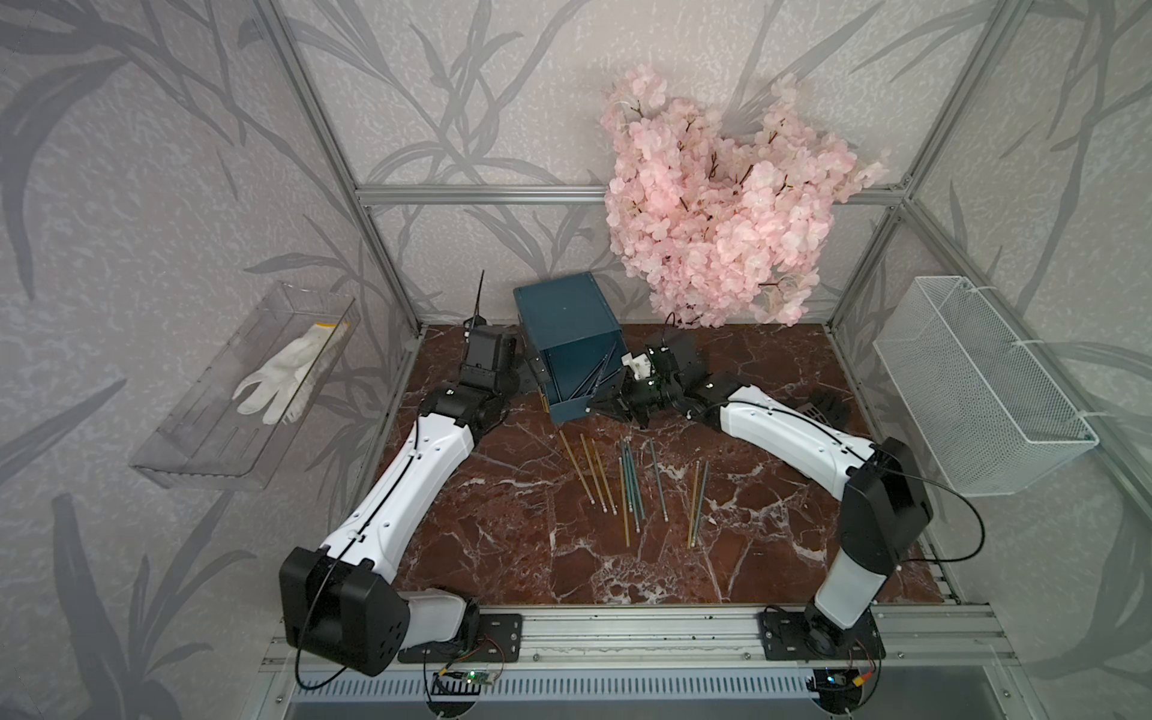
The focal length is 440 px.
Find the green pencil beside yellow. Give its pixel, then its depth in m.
(695, 535), 0.860 m
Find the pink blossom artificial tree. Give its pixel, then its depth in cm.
(716, 231), 63.5 cm
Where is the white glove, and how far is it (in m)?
(288, 379), 0.690 m
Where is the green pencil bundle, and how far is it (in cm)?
(632, 476), 93.7 cm
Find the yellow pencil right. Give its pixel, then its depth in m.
(698, 464), 0.960 m
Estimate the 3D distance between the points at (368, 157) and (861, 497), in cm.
104.4
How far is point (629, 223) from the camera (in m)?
0.69
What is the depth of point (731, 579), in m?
0.81
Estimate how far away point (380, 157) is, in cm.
91.4
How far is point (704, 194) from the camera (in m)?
0.72
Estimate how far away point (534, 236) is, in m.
1.07
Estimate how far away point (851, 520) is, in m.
0.48
